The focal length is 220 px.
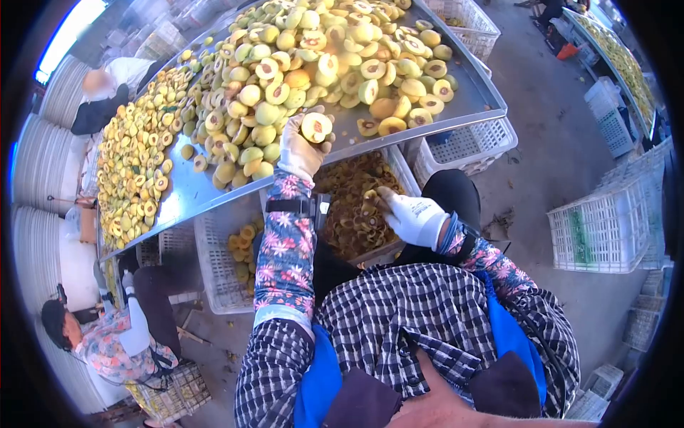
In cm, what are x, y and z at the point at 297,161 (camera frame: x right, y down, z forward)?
(-8.0, -7.4, 35.6)

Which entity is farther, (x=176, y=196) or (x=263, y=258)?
(x=176, y=196)

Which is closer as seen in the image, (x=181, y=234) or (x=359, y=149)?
(x=359, y=149)

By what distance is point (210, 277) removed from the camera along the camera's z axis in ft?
2.21

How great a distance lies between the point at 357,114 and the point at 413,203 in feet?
0.98

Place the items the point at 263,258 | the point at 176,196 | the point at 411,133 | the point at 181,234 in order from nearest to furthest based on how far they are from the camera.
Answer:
the point at 263,258
the point at 411,133
the point at 176,196
the point at 181,234

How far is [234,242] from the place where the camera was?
2.670ft

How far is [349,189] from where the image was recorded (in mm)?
724

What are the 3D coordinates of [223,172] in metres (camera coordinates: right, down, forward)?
(-0.325, -0.087, 0.515)

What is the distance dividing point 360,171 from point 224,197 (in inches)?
18.47

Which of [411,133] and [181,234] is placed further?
[181,234]

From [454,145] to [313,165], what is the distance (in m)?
0.69

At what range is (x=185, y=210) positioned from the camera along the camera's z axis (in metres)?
0.59

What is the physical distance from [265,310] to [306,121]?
0.32 metres

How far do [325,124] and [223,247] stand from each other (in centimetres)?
72.0

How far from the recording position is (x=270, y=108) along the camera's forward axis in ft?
1.55

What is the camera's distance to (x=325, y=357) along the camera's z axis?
0.21 metres

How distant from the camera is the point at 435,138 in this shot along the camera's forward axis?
0.83m

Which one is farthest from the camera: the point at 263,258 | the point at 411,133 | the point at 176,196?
the point at 176,196

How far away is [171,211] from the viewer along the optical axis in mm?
619

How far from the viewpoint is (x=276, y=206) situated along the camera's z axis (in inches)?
13.80

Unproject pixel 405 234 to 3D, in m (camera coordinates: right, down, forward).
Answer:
(0.104, 0.050, 0.368)

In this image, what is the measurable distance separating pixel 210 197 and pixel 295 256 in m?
0.40
